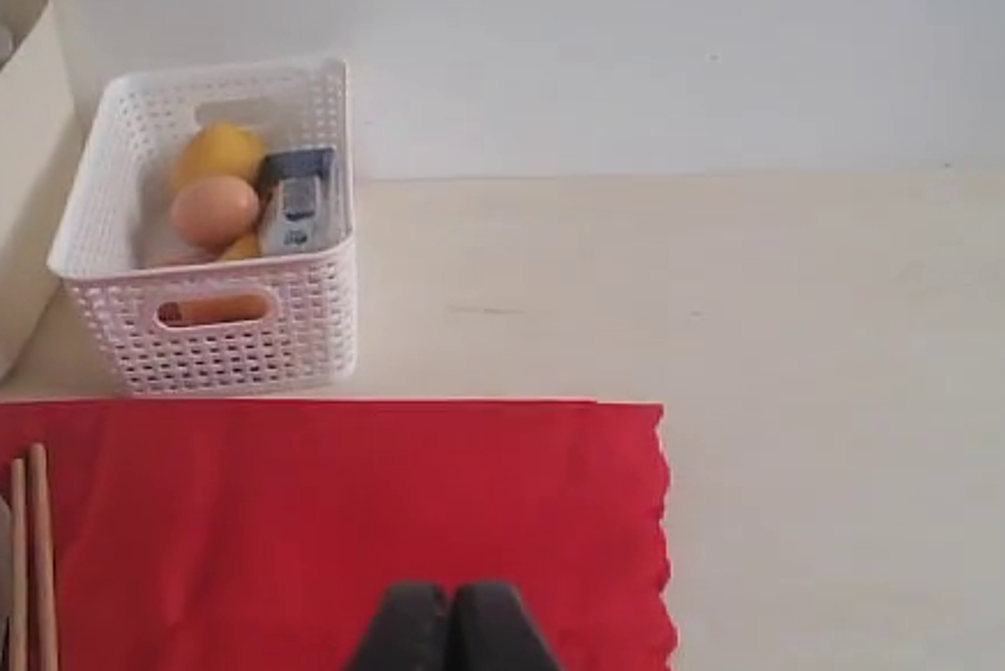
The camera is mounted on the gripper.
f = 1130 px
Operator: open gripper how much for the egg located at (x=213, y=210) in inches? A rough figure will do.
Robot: 2
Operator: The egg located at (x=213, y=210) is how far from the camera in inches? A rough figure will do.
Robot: 25
